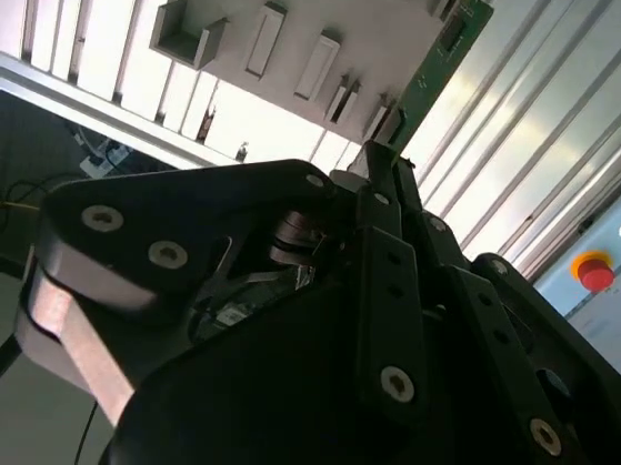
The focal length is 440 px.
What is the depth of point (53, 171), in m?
1.388
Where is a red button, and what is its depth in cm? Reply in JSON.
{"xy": [596, 276], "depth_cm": 39.7}
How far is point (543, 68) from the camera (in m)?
0.356
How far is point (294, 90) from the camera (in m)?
0.360
